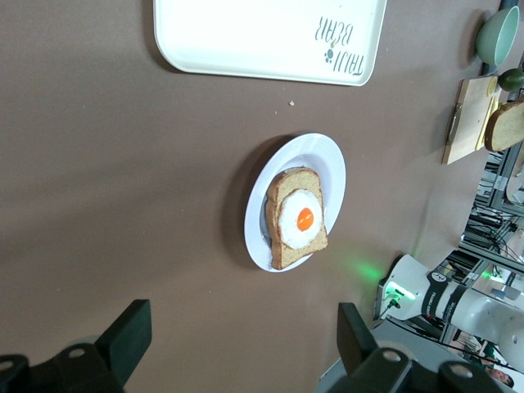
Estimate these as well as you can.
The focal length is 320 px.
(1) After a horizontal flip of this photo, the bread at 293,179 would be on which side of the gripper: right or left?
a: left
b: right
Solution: a
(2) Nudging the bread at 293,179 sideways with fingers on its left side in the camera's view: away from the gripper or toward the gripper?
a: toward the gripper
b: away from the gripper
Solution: b
